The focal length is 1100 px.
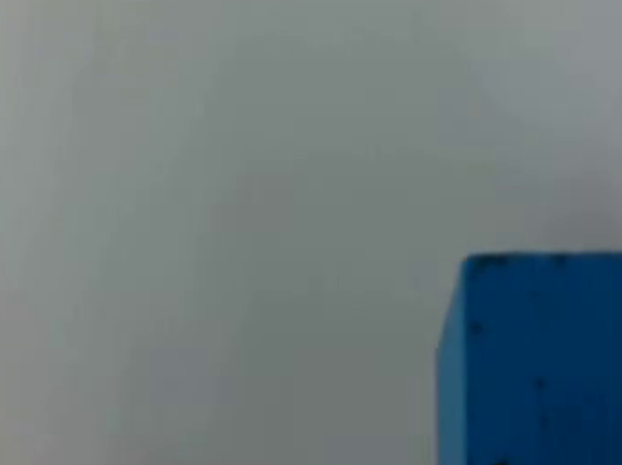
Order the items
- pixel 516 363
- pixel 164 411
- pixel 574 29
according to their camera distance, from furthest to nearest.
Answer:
pixel 574 29, pixel 164 411, pixel 516 363

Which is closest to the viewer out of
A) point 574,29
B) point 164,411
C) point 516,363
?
point 516,363

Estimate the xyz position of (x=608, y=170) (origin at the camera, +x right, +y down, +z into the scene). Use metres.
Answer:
(0.060, -0.012, 0.230)

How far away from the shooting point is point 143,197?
23.2 cm

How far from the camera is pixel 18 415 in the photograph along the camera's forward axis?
0.22 m

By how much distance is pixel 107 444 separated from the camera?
21.5 centimetres

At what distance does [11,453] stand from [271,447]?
0.05m

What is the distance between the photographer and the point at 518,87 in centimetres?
23.6

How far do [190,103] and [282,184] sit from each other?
2.7 cm

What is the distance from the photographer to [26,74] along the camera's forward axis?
0.793 ft

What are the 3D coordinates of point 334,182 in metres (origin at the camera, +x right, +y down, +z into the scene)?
(0.005, -0.010, 0.231)

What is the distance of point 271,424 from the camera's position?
0.705ft

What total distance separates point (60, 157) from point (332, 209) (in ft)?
0.20

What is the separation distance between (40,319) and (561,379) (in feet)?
0.44

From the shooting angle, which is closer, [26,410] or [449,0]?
[26,410]

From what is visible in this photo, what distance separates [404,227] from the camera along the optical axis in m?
0.23

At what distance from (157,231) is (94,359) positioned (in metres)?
0.03

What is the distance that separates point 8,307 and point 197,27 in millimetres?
73

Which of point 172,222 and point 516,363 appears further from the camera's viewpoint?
point 172,222

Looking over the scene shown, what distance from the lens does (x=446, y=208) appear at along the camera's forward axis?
228 mm

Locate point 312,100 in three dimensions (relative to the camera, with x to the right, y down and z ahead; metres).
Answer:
(0.000, -0.028, 0.237)

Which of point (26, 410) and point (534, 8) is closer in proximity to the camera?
point (26, 410)

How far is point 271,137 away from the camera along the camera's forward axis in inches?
9.24
